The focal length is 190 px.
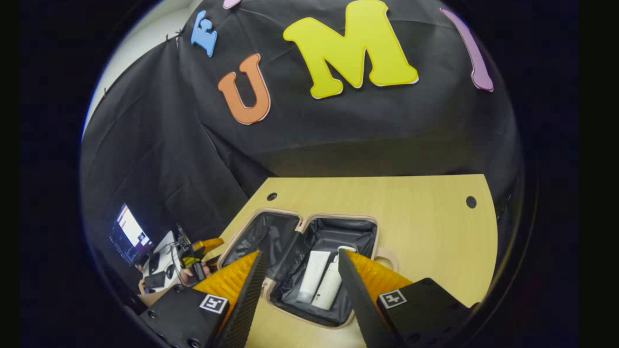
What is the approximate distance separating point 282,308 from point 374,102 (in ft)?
2.432

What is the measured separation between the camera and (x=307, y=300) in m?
0.368

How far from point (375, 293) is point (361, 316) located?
19mm

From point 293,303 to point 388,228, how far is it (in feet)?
1.205

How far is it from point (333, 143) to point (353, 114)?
6.09 inches

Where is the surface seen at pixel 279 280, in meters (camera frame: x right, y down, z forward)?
(-0.075, 0.316, 0.423)

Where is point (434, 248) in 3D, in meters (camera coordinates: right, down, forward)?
(0.340, 0.212, 0.392)

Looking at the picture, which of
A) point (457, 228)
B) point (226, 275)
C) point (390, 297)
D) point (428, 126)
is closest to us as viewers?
point (390, 297)

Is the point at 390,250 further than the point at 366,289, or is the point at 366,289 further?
the point at 390,250

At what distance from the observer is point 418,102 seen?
1.669ft

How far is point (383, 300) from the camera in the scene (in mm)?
66

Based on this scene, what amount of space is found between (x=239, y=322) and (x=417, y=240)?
52.2cm

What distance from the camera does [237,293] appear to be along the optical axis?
7.9 cm

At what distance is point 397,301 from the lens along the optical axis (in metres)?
0.063

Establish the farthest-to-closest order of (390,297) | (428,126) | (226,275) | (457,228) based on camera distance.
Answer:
(428,126)
(457,228)
(226,275)
(390,297)

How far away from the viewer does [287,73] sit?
0.592 m

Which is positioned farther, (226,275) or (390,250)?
(390,250)

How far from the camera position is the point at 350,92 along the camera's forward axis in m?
0.574

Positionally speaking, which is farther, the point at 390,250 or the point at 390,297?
the point at 390,250

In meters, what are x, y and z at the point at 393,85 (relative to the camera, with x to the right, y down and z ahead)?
(0.266, -0.320, 0.501)

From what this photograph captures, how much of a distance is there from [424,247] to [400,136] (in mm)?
420

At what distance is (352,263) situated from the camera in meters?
0.118

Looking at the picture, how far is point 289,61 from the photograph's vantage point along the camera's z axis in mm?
563
